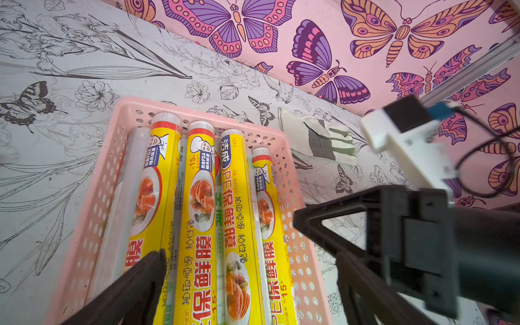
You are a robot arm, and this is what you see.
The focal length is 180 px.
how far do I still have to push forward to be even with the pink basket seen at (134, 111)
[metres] Approx. 0.18 m.
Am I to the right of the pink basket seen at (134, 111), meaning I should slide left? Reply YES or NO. YES.
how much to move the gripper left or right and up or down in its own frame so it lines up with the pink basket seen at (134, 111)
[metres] 0.15 m left, then 0.03 m up.
